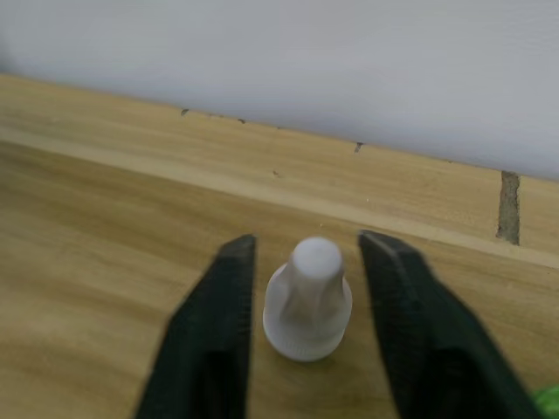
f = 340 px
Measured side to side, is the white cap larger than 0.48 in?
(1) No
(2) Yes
(2) Yes
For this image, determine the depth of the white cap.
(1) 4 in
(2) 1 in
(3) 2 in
(1) 4 in
